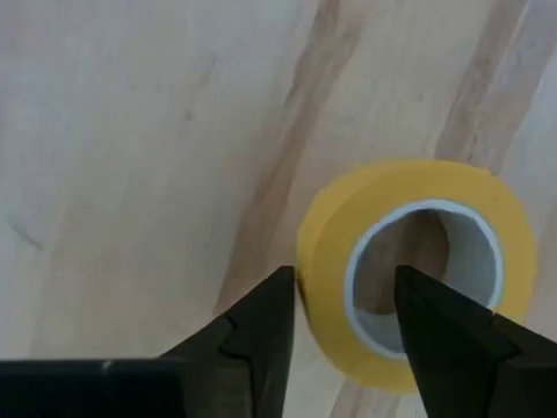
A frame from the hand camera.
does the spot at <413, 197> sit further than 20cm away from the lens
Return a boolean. false
